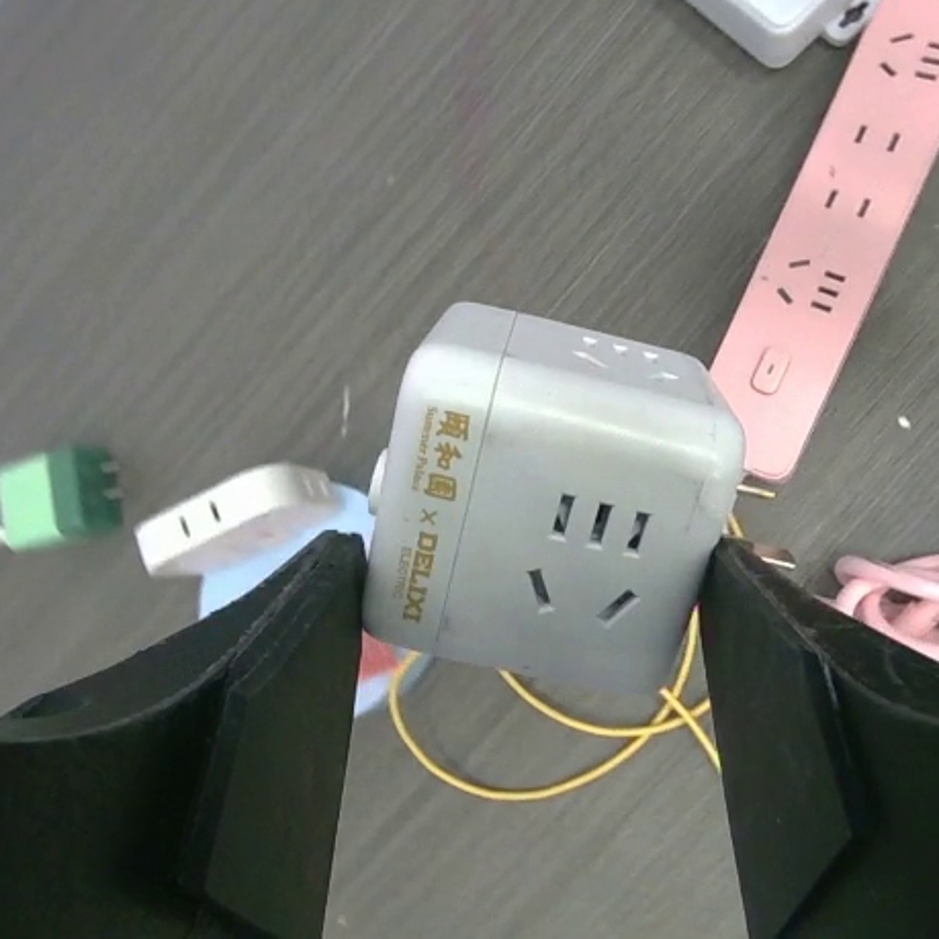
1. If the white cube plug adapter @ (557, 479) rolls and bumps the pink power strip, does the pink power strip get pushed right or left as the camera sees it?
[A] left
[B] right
B
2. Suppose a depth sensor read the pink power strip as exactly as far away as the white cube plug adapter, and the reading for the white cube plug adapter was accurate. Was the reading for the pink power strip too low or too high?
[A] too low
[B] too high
A
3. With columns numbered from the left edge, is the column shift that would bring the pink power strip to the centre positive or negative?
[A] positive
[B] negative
B
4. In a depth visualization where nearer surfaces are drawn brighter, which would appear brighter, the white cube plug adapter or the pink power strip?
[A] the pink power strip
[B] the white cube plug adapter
B
